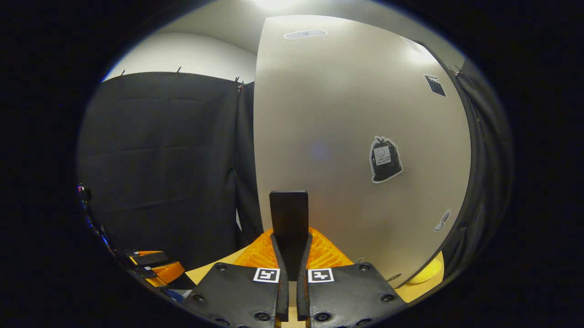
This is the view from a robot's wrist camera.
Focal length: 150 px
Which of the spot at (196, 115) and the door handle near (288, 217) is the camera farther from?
spot at (196, 115)

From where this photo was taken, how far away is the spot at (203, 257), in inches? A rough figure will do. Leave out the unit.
35

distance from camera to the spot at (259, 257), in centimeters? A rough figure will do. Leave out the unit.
7

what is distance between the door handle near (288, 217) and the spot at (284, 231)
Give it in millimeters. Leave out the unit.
14

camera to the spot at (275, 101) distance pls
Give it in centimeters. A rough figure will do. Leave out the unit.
15

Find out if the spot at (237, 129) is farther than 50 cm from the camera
yes

